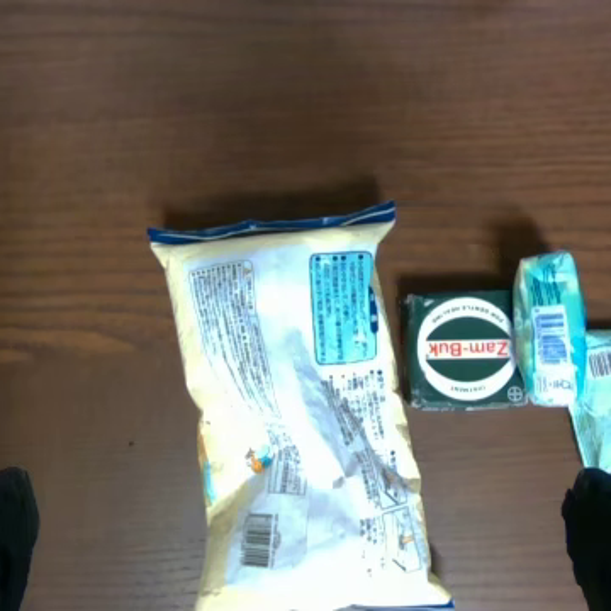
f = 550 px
Seen through the front of a slide of this image, which side holds the green Zam-Buk box near (459, 345), right or left?
Answer: Right.
Which side border of the image, left or right, has less space between it and the green Zam-Buk box near (459, 345)?
Answer: Right.
